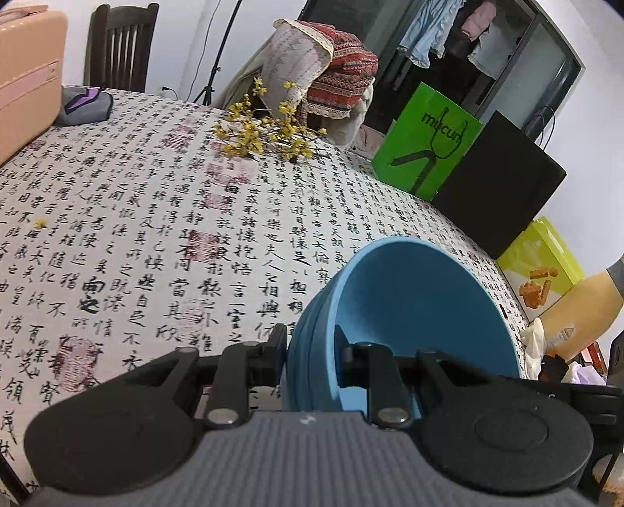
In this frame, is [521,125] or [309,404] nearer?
[309,404]

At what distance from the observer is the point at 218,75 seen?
4.936ft

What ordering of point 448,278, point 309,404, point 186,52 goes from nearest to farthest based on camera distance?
point 309,404
point 448,278
point 186,52

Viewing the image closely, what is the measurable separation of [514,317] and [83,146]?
98.2cm

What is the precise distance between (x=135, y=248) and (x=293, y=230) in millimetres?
231

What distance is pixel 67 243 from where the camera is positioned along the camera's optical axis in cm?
25.8

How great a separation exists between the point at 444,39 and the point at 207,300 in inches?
115.69

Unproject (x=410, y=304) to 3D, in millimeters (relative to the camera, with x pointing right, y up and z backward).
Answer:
(71, -32, -197)

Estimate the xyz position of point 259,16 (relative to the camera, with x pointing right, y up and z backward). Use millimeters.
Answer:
(-299, 1467, -1290)

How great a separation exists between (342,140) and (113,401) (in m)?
1.397

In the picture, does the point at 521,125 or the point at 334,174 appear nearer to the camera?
the point at 334,174

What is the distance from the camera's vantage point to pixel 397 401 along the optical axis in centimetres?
6.7

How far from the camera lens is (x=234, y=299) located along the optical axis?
1.039 feet

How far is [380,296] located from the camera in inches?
7.56

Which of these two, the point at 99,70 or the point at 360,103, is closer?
the point at 99,70

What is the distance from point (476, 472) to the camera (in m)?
0.037

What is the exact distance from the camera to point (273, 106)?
1002 mm

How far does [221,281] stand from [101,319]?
145 millimetres

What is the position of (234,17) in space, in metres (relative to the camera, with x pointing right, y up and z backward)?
(-0.434, 1.395, -1.208)

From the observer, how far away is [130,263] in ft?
0.937

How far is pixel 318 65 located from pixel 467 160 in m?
0.644

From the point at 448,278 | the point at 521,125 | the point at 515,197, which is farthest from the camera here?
the point at 521,125

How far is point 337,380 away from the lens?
0.101 metres
